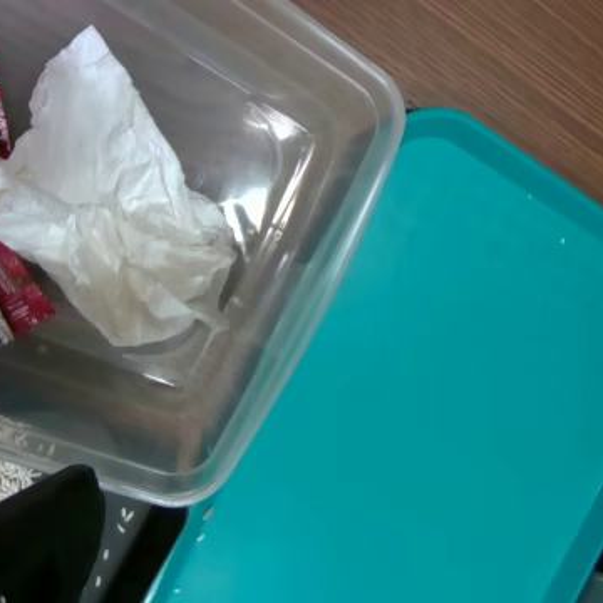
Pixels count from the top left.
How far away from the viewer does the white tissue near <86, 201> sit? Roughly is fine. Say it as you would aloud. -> twenty-four centimetres
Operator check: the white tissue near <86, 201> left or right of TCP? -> left
